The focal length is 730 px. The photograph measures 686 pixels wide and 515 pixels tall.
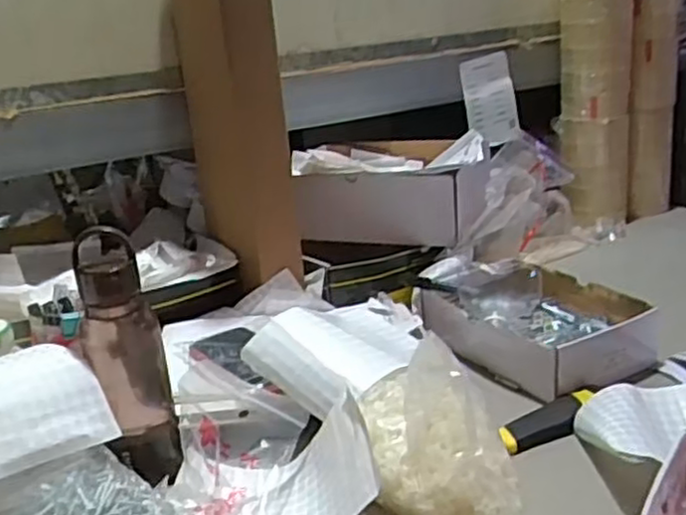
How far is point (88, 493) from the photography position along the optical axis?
0.537 meters

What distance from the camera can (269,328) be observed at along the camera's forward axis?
72.4 cm

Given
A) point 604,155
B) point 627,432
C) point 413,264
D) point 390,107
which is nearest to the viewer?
point 627,432

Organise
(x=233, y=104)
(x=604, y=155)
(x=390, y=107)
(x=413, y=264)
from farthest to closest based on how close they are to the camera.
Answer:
(x=604, y=155) → (x=390, y=107) → (x=413, y=264) → (x=233, y=104)

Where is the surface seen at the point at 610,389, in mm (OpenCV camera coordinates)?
(258, 127, 705)

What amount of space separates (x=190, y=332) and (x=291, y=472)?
0.285m

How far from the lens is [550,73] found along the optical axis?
127.8 centimetres

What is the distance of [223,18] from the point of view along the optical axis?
81.5 centimetres

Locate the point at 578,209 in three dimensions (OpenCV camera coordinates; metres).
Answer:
(0.424, -0.087, 1.324)

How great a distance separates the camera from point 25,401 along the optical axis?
1.751 ft

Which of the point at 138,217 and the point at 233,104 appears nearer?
the point at 233,104

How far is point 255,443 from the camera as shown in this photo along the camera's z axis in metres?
0.645

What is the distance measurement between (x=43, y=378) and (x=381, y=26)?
0.754m

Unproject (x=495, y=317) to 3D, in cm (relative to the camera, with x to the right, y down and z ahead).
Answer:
(17.7, 7.0, 84.7)

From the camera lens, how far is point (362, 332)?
2.446 feet

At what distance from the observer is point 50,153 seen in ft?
3.059

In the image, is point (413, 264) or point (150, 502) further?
point (413, 264)

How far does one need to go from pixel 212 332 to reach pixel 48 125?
33.6 centimetres

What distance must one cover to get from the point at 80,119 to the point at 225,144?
0.648 ft

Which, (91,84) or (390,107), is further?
(390,107)

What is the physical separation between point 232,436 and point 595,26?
930mm

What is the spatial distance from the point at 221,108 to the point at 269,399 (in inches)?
15.23

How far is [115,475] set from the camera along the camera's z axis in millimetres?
565
